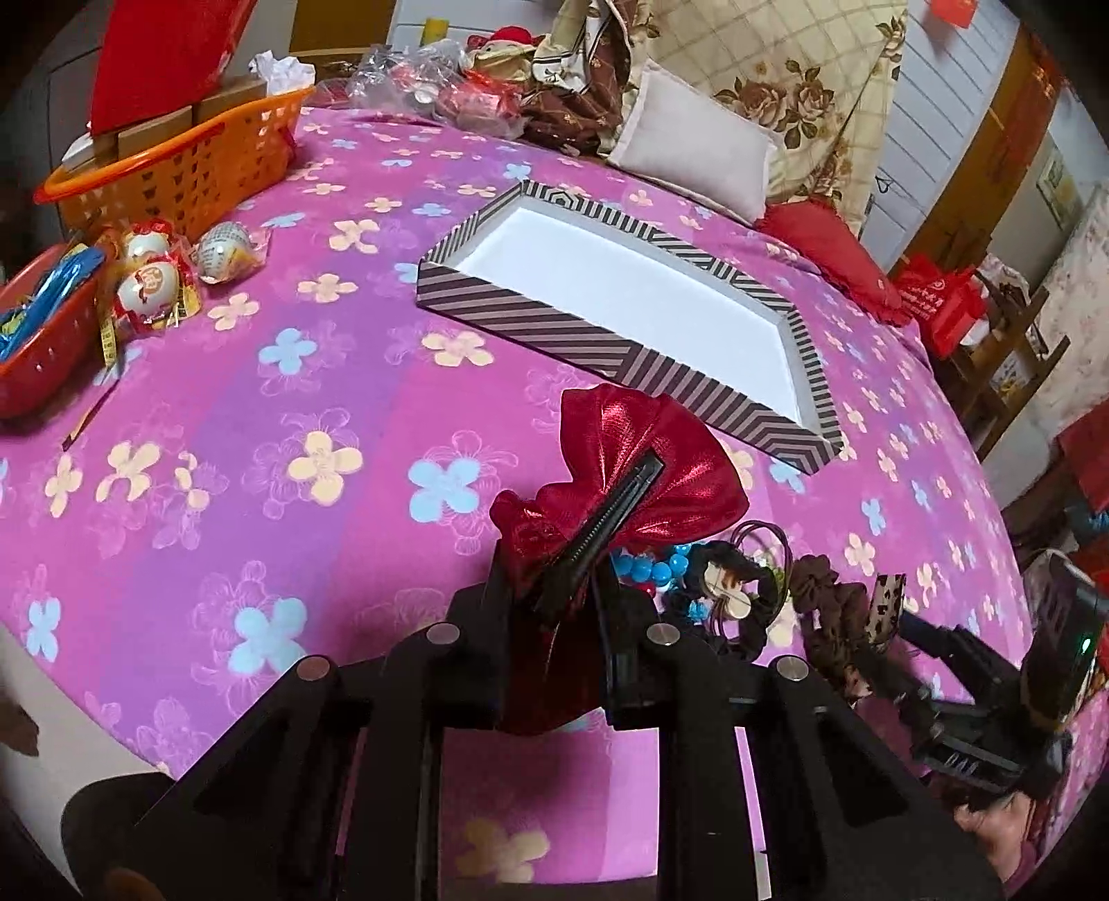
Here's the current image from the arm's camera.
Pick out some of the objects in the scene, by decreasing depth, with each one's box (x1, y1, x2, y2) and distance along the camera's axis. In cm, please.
- white pillow: [608, 60, 780, 224], 76.5 cm
- red pillow: [756, 199, 911, 326], 75.2 cm
- brown scrunchie: [789, 554, 871, 702], 19.6 cm
- plastic wrapped ball: [630, 557, 653, 583], 18.5 cm

